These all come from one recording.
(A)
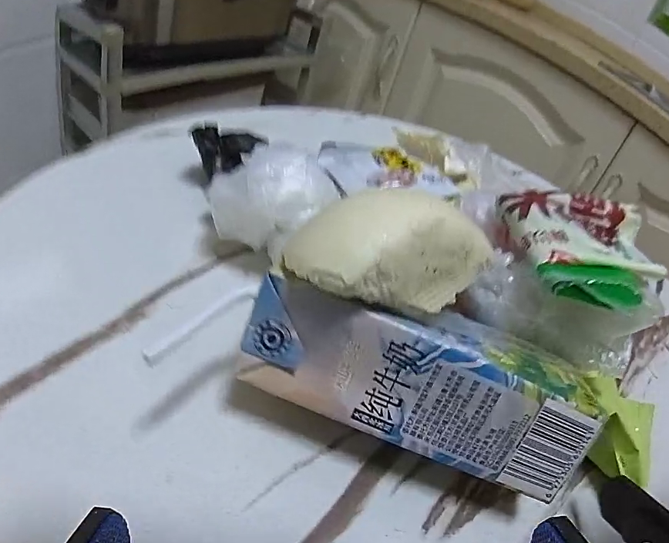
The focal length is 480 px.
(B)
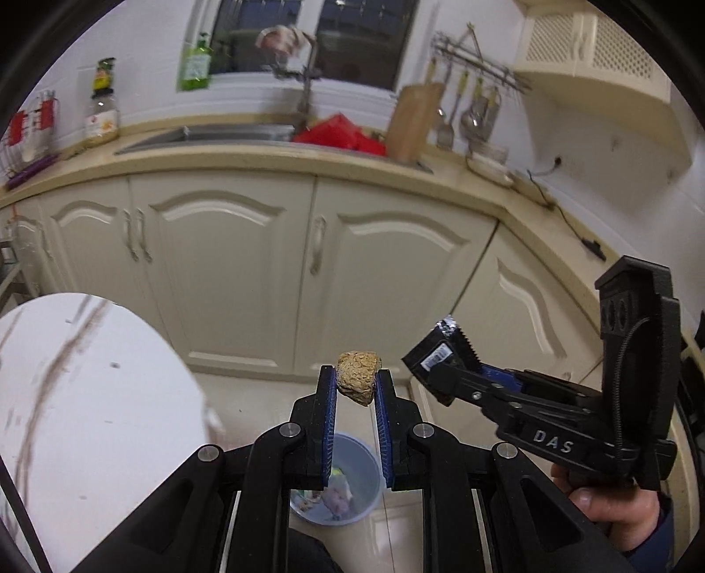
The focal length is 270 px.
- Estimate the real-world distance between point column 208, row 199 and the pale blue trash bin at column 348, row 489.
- 863 mm
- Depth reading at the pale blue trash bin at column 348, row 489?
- 742 mm
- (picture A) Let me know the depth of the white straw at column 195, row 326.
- 224 mm
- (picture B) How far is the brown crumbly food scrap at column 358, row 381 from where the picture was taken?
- 126 mm
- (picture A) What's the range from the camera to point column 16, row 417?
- 165 mm
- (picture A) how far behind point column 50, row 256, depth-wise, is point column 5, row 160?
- 674 mm
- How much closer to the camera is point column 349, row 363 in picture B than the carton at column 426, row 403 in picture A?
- 30 mm
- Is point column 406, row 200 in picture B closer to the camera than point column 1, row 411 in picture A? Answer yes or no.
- no
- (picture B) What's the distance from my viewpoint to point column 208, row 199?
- 527 mm
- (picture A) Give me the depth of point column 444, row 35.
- 860 mm
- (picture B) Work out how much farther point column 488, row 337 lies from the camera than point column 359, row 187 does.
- 111 mm
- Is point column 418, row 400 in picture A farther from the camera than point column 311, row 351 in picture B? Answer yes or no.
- no
